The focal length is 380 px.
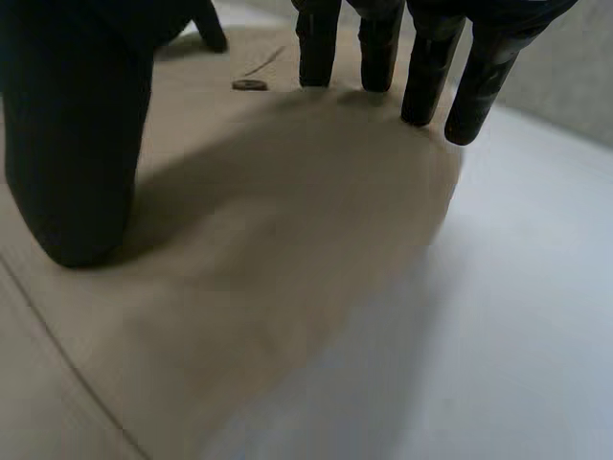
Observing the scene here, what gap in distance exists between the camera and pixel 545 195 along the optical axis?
0.384 metres

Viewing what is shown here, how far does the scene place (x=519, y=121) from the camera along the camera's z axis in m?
0.516

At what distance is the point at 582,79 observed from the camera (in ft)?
1.580

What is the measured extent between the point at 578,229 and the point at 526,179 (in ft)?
0.247

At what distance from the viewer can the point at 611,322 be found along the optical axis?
0.285 m

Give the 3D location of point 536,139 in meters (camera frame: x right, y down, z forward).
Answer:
(0.296, -0.111, 0.474)

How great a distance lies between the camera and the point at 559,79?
19.56 inches

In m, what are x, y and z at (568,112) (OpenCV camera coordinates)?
(0.357, -0.154, 0.502)

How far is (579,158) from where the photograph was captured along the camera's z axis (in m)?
0.451

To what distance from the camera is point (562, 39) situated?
18.96 inches

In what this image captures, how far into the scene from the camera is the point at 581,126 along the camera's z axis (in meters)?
0.498

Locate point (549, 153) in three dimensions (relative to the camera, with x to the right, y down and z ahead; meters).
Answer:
(0.294, -0.087, 0.446)

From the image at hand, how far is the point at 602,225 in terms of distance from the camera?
0.359 meters
